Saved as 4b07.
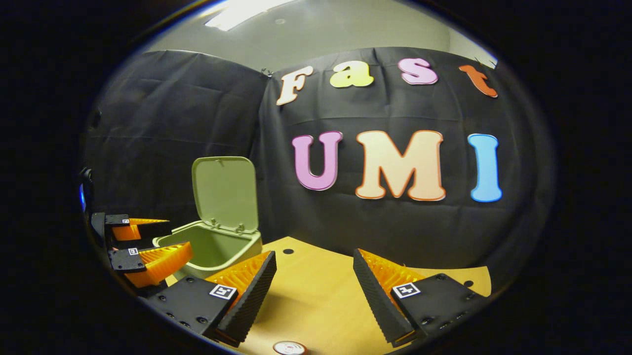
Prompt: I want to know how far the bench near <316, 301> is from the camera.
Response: about 0.362 m

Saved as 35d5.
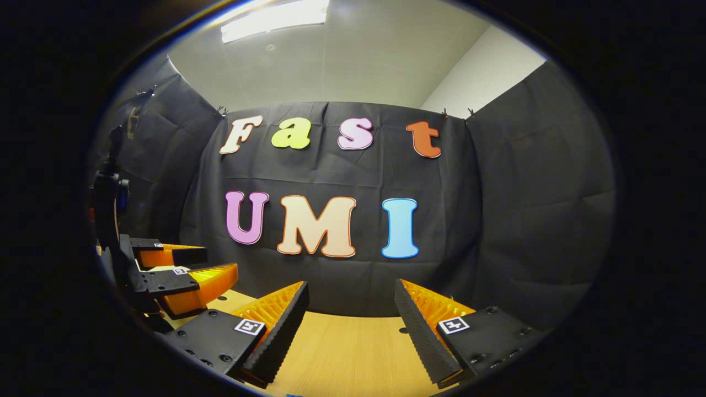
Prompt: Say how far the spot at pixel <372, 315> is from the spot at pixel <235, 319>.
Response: about 0.757 m

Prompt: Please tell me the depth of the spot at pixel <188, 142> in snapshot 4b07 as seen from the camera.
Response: about 0.721 m

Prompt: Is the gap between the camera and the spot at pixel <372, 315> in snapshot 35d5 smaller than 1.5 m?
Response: yes

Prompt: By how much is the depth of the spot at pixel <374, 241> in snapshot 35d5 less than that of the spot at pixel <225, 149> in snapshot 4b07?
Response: 0.162 m

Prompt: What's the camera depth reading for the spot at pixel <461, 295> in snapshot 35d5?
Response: about 0.643 m

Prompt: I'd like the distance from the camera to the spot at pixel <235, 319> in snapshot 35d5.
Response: about 0.064 m

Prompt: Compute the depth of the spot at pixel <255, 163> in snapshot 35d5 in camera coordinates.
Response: about 0.865 m

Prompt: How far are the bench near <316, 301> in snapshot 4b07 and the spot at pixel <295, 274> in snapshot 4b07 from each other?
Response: about 0.156 m

